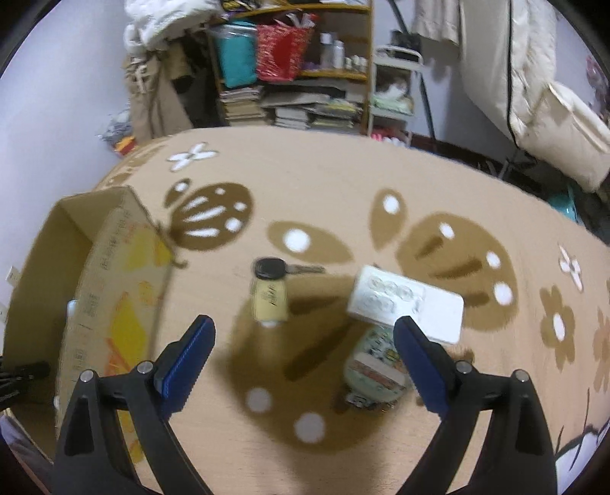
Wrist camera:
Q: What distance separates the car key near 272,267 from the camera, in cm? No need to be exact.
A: 22 centimeters
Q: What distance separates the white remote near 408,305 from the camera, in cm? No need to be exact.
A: 19 centimeters
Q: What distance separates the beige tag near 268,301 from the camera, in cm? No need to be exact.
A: 21 centimeters
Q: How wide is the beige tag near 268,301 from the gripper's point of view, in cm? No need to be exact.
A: 3 centimeters
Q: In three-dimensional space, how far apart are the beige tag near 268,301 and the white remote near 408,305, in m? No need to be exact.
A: 0.12 meters
